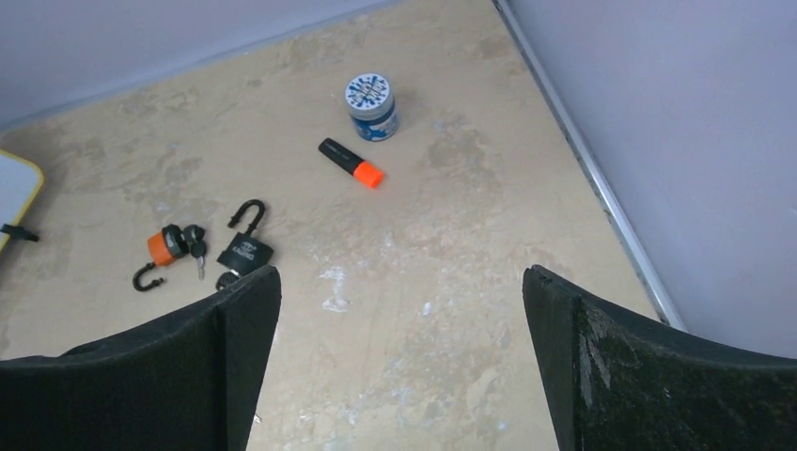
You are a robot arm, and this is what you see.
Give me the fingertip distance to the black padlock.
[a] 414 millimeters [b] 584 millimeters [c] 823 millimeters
[a]
